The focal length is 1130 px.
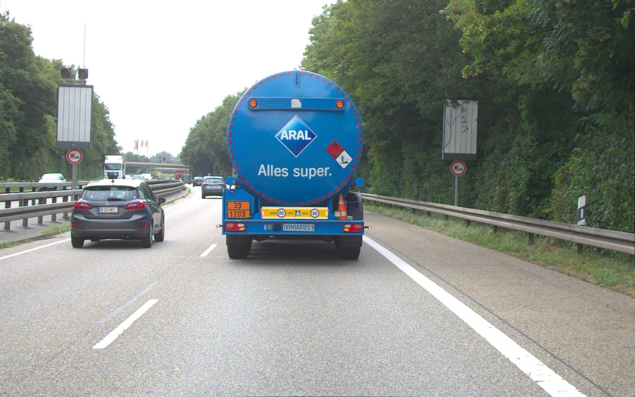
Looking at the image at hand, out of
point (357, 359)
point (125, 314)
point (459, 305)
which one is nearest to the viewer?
point (357, 359)

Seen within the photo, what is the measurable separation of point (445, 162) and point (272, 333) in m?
41.1

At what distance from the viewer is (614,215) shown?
2358 centimetres

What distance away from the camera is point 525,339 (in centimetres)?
1092

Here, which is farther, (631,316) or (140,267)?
(140,267)

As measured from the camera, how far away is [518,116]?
40.7 meters

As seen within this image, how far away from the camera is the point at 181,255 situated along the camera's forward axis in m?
21.8

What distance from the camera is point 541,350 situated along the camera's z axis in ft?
33.7

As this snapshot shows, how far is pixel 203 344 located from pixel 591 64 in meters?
14.1

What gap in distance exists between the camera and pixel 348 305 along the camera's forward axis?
1372 cm

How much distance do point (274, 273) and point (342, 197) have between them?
6.36ft

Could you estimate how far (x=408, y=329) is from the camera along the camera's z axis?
11.6 metres

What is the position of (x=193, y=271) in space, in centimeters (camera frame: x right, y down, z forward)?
(-199, 125, 1856)

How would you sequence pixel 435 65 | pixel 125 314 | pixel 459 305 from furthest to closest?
pixel 435 65 > pixel 459 305 > pixel 125 314

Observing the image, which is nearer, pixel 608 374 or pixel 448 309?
pixel 608 374

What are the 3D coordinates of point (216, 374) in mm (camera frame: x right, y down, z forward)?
(-780, 1411, 8934)

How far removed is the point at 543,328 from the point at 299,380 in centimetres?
393

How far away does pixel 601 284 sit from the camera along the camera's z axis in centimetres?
1688

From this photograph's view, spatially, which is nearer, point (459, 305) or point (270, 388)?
point (270, 388)

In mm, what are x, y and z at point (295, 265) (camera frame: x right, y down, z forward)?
(-335, 1223, 19534)

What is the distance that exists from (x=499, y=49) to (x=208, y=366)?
760 inches

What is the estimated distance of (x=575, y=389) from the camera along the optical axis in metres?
8.32

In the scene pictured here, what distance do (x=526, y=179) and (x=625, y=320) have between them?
24.1m
